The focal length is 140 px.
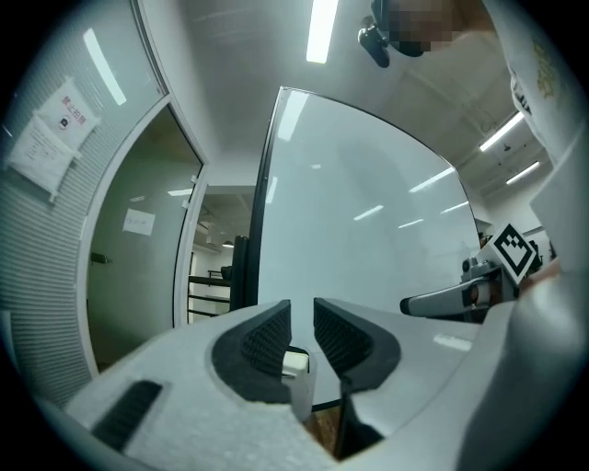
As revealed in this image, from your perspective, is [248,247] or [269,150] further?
[269,150]

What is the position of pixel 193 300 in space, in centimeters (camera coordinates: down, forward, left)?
(139.2, 236.0, 217.4)

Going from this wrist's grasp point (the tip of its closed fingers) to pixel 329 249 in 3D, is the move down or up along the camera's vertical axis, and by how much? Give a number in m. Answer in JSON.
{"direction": "up", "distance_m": 0.026}

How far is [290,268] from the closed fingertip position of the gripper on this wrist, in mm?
108

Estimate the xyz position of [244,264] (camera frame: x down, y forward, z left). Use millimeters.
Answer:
(45, 196, 78)

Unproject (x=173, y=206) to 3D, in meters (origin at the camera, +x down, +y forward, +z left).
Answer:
(-0.280, 1.108, 1.240)

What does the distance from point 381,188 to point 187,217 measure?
5.720ft

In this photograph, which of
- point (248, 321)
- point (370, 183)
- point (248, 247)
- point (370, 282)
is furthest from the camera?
point (370, 183)

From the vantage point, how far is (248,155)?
5.690 ft

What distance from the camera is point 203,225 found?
4.007 metres

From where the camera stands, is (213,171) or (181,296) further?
(213,171)

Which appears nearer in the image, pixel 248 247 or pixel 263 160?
pixel 248 247

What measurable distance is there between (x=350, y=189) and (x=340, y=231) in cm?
10.2

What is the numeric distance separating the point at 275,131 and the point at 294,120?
0.268 feet

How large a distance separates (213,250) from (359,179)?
16.734 ft

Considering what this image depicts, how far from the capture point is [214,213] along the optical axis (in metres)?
3.724

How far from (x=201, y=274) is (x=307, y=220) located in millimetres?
5232

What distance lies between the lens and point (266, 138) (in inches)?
10.82

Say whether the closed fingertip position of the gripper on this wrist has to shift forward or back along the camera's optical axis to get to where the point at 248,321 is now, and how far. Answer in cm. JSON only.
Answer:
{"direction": "back", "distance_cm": 3.9}

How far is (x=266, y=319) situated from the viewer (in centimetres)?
7.5

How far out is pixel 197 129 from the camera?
113.4 cm

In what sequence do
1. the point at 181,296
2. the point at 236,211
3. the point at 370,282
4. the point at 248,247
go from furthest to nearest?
the point at 236,211, the point at 181,296, the point at 370,282, the point at 248,247

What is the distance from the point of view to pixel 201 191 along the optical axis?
145.6cm

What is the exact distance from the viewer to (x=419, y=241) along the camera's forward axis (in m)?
0.295

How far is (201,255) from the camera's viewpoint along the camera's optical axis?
13.834 ft

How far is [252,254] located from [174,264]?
1.531 meters

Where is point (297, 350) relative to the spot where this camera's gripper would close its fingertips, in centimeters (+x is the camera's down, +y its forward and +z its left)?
(9.2, 3.4, 0.7)
